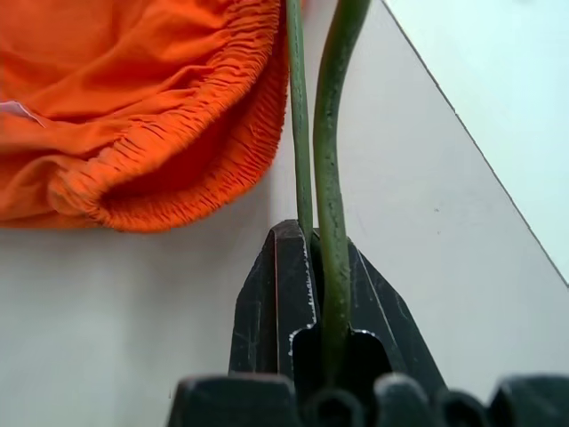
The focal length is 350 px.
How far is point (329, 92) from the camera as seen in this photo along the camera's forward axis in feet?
0.20

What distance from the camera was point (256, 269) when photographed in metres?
0.07

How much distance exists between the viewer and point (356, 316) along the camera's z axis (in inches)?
2.37

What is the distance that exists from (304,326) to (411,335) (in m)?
0.02

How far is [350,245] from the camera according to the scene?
0.236 ft

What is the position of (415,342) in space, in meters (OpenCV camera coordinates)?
(0.023, 0.022, 0.058)

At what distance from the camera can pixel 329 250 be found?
0.211 feet

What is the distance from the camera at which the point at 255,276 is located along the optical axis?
0.07 meters

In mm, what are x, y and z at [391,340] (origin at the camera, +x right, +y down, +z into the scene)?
(18, 21, 57)

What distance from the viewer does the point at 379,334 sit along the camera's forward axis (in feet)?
0.19

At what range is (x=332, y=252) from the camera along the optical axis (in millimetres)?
64

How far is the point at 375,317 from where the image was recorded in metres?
0.06

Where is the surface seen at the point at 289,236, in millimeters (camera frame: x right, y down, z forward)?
(2, 5, 77)

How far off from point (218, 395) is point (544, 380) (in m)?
0.04
